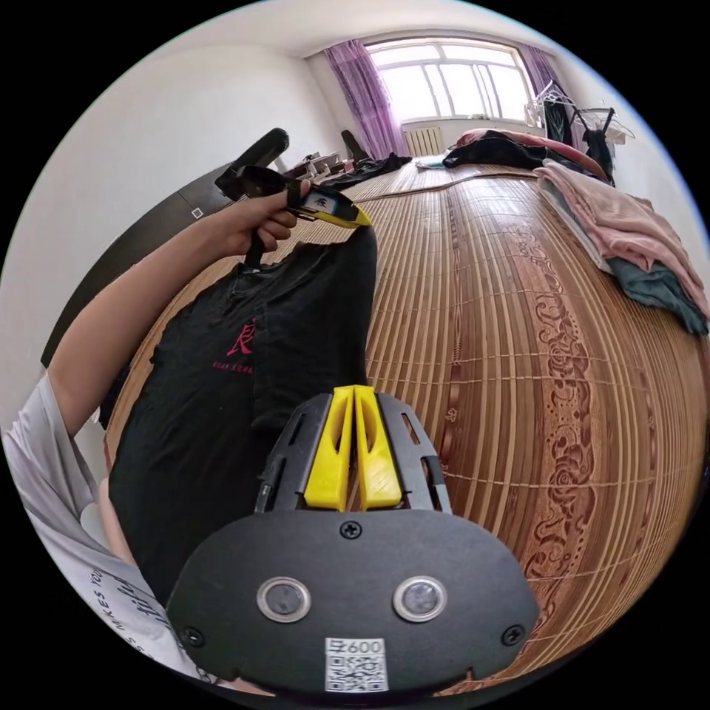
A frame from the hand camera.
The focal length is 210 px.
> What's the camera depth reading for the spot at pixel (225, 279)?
573 millimeters
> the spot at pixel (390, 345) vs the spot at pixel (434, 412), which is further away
the spot at pixel (390, 345)
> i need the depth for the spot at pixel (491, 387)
163 millimeters
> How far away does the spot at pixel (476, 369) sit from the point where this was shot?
181 millimeters
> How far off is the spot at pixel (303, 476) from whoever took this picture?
61 millimeters
